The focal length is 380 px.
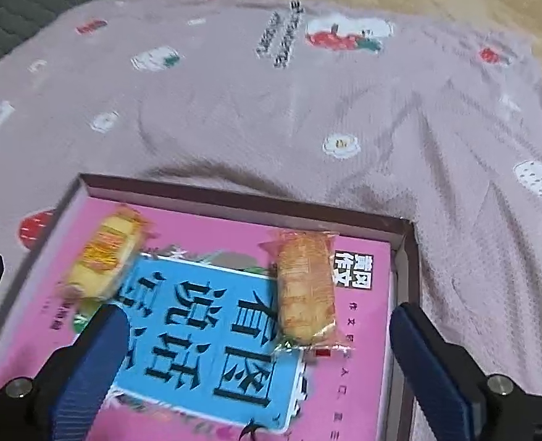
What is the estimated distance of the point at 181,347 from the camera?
0.26 meters

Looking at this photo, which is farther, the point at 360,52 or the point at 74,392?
the point at 360,52

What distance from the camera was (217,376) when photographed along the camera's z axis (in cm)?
24.6

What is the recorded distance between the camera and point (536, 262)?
0.925 ft

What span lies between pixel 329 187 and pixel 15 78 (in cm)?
54.3

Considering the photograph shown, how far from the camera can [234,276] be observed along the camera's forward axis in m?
0.29

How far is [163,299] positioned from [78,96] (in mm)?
335

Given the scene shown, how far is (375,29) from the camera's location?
1.856 ft

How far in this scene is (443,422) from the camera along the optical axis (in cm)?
7.8

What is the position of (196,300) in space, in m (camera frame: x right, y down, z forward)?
(-0.056, 0.061, 0.281)

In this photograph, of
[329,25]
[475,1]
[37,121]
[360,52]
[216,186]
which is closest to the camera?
[216,186]

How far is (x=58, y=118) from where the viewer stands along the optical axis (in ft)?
1.38

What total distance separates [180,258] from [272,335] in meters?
0.10

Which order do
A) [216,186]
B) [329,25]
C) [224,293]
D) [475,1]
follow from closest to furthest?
[224,293], [216,186], [329,25], [475,1]

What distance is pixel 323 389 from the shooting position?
0.24 meters

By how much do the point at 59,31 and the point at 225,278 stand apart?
2.130ft

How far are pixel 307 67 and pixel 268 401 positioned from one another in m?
0.41

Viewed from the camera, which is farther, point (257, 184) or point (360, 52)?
point (360, 52)

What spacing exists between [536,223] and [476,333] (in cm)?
14.5

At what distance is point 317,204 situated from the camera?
11.83 inches

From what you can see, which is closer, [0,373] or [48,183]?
[0,373]

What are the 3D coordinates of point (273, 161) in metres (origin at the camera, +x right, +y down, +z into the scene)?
(0.002, -0.056, 0.359)

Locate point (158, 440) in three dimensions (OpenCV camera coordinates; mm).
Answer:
(-73, 148, 215)
